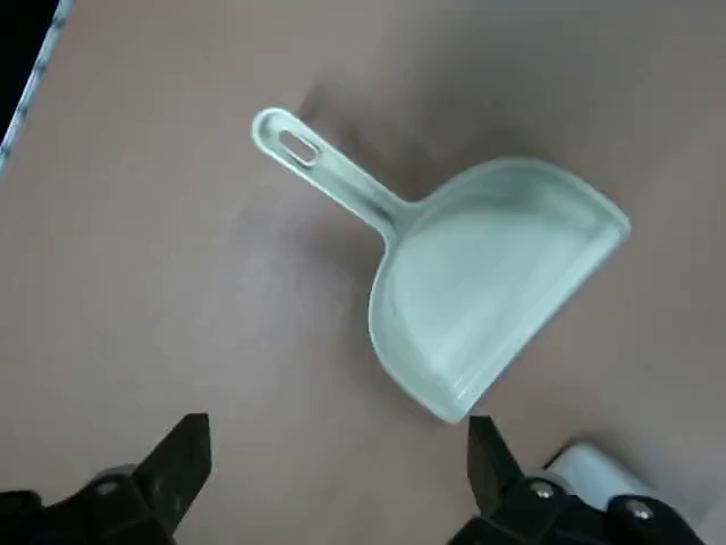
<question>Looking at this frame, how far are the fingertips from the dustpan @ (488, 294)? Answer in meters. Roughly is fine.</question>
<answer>0.28 meters</answer>
